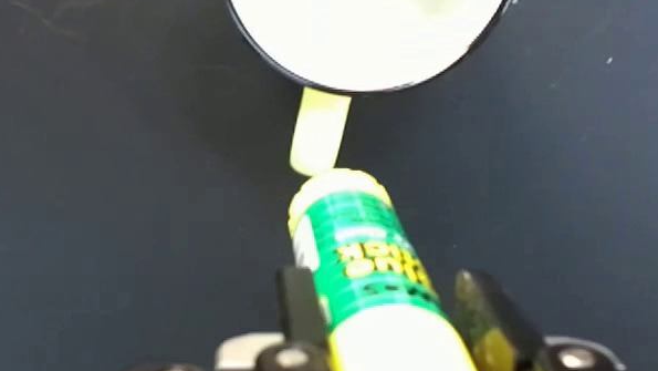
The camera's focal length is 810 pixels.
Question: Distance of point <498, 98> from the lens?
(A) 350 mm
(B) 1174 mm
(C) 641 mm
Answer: (A) 350 mm

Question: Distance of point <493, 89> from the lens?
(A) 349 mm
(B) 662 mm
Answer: (A) 349 mm

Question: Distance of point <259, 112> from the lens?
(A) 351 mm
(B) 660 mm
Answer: (A) 351 mm

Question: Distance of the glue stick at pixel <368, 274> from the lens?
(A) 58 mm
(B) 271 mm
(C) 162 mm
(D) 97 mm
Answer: (C) 162 mm

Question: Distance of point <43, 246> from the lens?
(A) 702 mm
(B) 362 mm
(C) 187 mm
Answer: (B) 362 mm

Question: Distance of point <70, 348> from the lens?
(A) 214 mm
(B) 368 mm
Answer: (B) 368 mm

